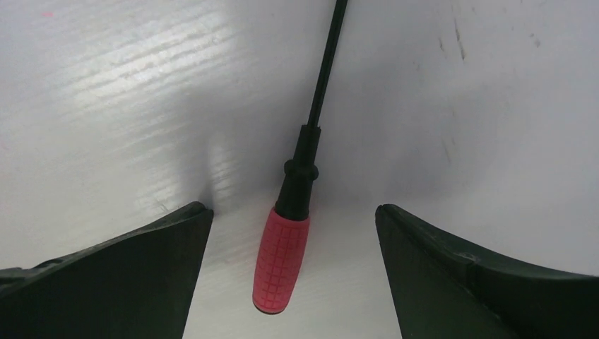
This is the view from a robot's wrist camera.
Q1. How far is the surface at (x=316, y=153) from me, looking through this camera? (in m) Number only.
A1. 0.154

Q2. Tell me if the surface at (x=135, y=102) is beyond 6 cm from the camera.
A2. yes

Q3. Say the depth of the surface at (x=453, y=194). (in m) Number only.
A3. 0.173

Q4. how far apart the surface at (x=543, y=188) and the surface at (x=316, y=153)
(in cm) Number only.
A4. 14.0

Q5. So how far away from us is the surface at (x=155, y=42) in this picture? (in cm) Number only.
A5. 12.7

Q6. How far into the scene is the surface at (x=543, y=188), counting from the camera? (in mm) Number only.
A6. 179

